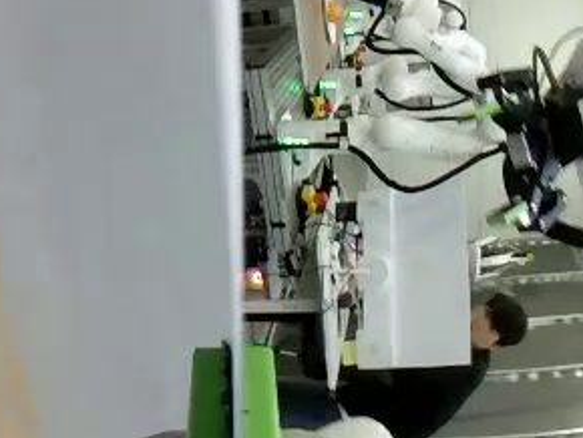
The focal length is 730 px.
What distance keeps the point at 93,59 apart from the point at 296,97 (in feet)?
7.808

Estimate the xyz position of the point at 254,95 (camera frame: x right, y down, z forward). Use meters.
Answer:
(-0.105, -0.357, 2.081)

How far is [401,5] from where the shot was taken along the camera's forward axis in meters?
2.216

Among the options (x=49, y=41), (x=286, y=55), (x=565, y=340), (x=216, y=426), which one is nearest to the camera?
(x=216, y=426)

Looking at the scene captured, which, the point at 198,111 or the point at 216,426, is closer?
the point at 216,426

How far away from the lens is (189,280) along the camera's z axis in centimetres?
17.3

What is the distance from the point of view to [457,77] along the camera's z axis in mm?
2182

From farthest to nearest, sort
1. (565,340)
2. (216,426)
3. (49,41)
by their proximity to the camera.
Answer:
(565,340) > (49,41) > (216,426)

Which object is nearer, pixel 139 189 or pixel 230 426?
pixel 230 426

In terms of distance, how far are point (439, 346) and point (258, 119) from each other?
0.939m

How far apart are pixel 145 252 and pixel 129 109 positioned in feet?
0.115

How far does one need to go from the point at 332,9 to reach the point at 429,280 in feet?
3.212

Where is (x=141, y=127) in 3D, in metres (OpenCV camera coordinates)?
(-0.033, -0.020, 0.158)

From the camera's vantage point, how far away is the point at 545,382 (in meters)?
4.645

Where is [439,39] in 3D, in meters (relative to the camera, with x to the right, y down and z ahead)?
(0.474, -0.555, 2.210)

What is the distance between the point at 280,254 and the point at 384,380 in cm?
61.6

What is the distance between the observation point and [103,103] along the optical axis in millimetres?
155

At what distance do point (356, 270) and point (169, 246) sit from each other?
7.636 ft

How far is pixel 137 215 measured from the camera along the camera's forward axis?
0.546ft

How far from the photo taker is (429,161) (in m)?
2.246

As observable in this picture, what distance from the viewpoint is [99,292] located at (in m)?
0.174

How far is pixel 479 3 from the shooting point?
4.948 meters
